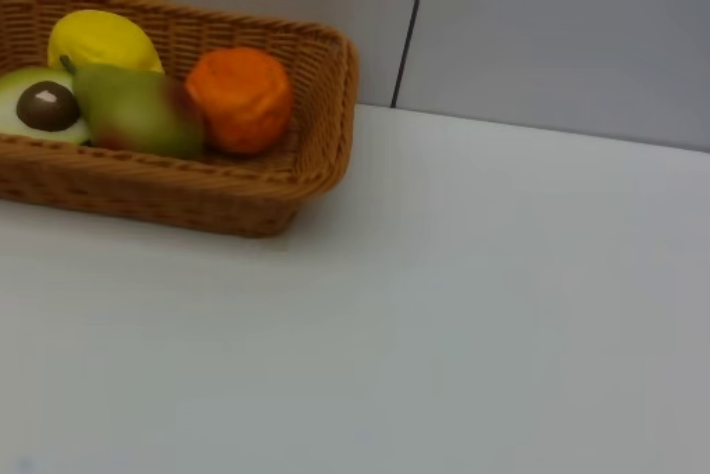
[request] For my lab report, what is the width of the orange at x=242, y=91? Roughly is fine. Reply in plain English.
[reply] Around 6 centimeters across.
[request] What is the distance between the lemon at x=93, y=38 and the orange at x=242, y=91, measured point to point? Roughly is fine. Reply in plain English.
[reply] Looks like 11 centimeters.
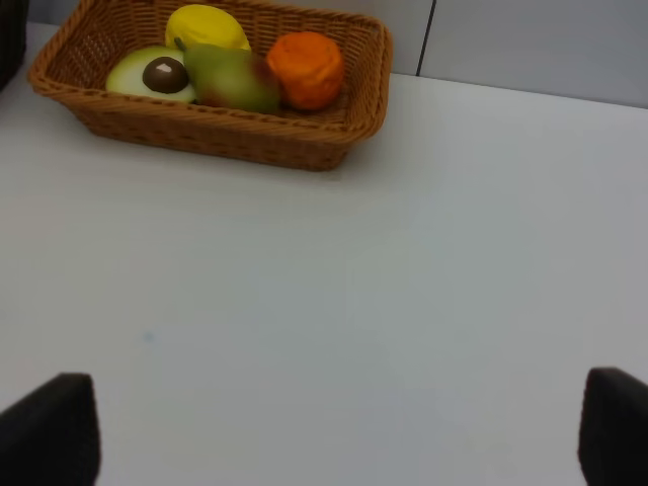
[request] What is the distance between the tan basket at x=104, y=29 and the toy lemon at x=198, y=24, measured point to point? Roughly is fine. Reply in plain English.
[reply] Looks like 11 centimeters.
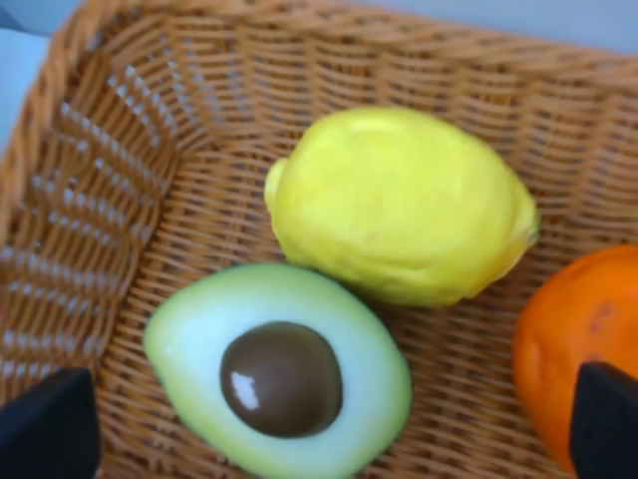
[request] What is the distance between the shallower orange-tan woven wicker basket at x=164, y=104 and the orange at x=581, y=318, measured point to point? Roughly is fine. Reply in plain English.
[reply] Looks like 16 centimeters.
